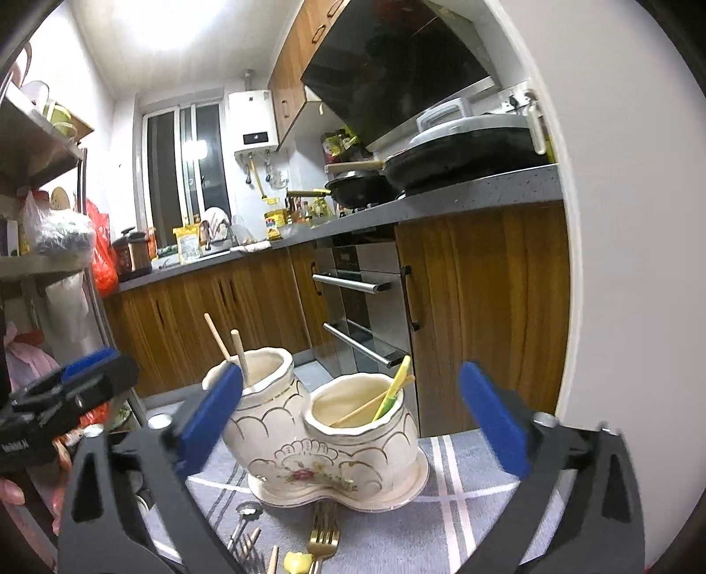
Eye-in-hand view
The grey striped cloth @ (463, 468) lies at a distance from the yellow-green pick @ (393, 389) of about 139 mm.
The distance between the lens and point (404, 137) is 1196 mm.
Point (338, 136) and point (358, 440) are 1777 mm apart.
